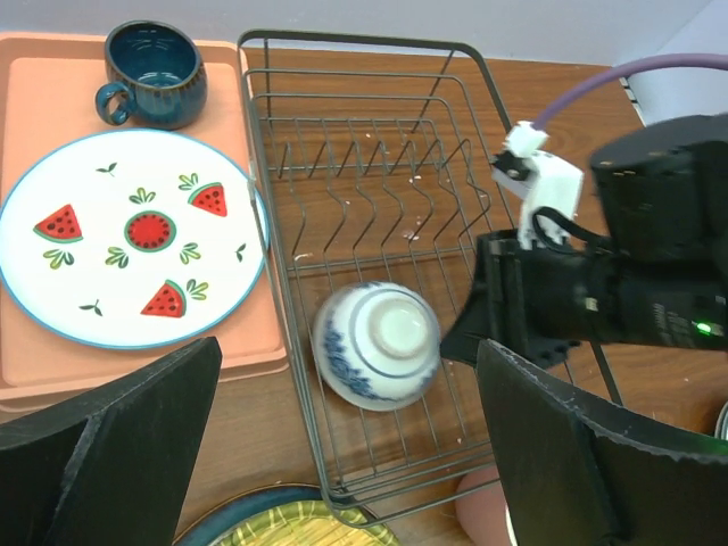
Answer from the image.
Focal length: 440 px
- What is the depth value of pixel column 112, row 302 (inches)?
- About 13.8 inches.
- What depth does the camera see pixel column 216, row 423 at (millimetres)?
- Around 367 millimetres.
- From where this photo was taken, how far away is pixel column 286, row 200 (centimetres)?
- The depth is 46.2 centimetres.
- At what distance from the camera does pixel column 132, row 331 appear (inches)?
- That's 13.6 inches.
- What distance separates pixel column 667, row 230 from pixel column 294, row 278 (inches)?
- About 12.3 inches.
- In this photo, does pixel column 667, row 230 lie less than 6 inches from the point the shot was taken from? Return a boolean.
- False
